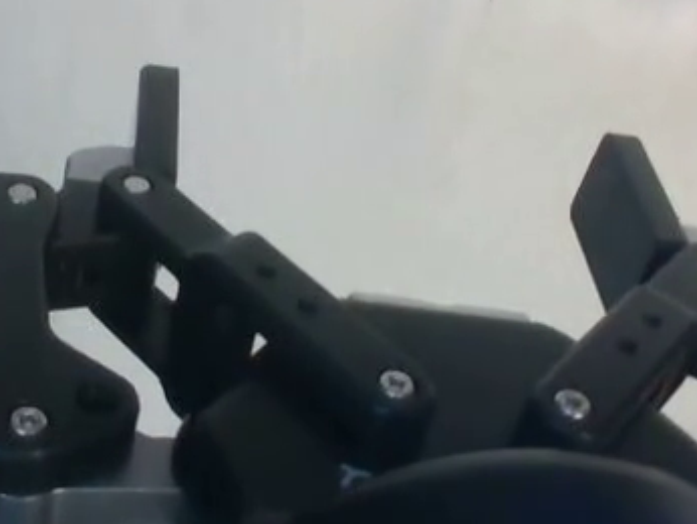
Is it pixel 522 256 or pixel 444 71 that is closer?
pixel 444 71

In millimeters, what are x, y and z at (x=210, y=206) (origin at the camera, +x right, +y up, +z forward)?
(-59, 24, 519)

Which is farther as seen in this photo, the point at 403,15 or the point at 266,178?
the point at 266,178

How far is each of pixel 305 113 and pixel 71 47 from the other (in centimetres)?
9.7

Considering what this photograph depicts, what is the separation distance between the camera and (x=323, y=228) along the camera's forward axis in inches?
21.05

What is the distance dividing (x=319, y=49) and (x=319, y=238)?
0.092 meters

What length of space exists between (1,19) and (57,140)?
56 millimetres

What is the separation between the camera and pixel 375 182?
1.718 feet

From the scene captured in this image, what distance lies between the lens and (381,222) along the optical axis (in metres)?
0.537

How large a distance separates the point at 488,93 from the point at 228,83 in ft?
0.344

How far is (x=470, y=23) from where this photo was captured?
48.3 cm

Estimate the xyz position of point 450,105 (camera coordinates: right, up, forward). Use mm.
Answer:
(41, 63, 505)

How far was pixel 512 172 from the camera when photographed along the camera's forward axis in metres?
0.529

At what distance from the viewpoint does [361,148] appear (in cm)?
51.2

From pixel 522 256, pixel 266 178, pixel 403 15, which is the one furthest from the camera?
pixel 522 256

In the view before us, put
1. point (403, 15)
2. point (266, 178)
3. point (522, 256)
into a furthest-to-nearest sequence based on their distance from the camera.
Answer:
point (522, 256), point (266, 178), point (403, 15)

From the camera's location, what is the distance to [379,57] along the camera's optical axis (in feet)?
1.596

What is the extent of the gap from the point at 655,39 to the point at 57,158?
242 millimetres

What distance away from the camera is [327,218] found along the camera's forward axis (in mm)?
531

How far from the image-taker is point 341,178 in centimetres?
52.0

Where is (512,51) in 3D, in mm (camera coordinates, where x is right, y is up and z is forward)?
(64, 82, 493)

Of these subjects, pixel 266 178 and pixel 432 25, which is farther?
pixel 266 178

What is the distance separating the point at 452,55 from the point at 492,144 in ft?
0.155
